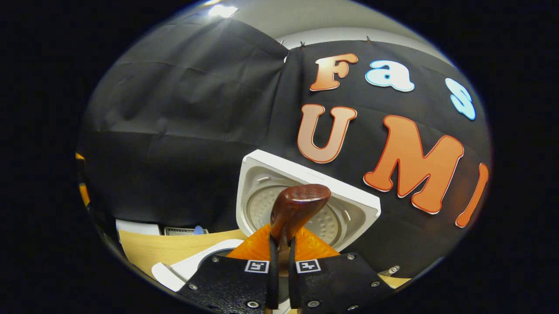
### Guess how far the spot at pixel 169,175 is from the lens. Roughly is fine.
roughly 64 cm

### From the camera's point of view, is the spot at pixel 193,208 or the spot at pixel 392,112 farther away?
the spot at pixel 193,208

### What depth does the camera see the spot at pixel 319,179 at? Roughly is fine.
roughly 19 cm

